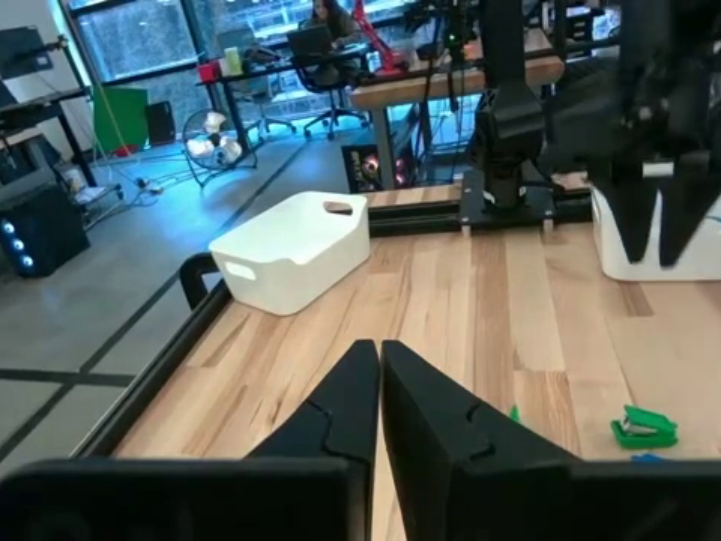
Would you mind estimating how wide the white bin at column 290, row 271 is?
About 0.211 meters
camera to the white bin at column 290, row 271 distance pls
About 0.573 meters
